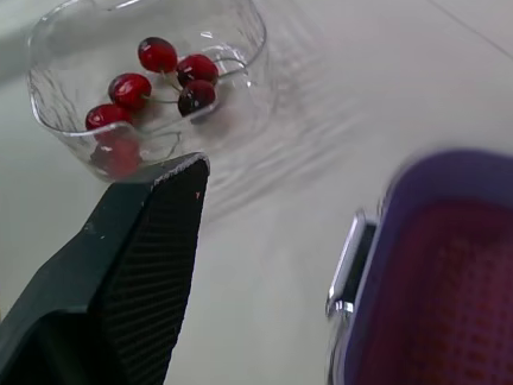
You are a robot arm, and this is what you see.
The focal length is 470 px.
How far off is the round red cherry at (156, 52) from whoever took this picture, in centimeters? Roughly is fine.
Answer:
Around 38 cm
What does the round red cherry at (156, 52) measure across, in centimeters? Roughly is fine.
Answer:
Around 3 cm
